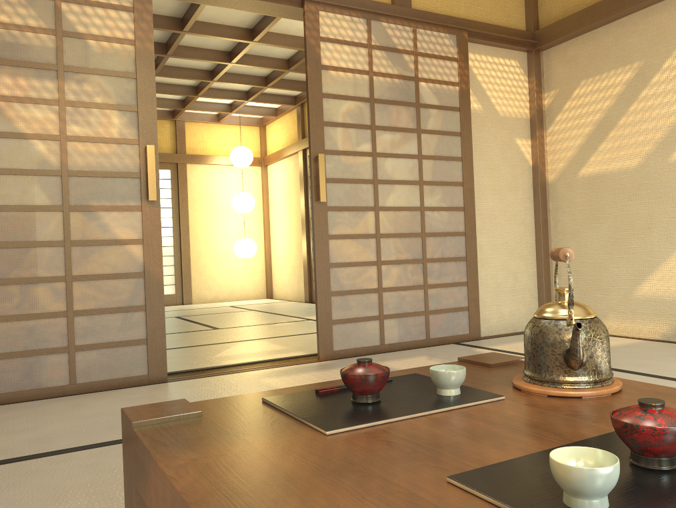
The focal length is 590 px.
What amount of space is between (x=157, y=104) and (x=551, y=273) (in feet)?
20.1

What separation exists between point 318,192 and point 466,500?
310cm

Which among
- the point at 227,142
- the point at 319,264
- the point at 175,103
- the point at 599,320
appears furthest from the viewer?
the point at 227,142

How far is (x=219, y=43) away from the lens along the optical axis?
21.2 feet

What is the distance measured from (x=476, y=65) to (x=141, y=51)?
2513mm

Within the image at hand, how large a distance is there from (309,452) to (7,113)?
2757 mm

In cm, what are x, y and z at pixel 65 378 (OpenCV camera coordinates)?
(-139, 64, 302)

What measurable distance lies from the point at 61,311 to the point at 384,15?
2.74 m

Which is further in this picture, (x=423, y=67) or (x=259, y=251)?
(x=259, y=251)

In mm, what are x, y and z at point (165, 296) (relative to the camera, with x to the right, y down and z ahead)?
(-2668, 661, 9151)

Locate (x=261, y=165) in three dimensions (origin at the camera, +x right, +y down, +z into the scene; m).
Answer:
(-1.28, -1.47, 9.90)

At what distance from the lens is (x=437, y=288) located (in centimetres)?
415

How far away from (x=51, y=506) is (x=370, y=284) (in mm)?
2554

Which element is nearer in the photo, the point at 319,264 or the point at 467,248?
the point at 319,264

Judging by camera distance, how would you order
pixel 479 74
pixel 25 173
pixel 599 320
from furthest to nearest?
pixel 479 74
pixel 25 173
pixel 599 320

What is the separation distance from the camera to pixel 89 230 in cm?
309

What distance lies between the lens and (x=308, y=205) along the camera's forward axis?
8.58 m

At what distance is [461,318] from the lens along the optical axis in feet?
13.9

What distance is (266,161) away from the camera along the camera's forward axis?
9.79m

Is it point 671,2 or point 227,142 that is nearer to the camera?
point 671,2

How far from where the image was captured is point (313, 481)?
78cm

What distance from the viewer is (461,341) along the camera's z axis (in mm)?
4220

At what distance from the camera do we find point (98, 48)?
313 cm
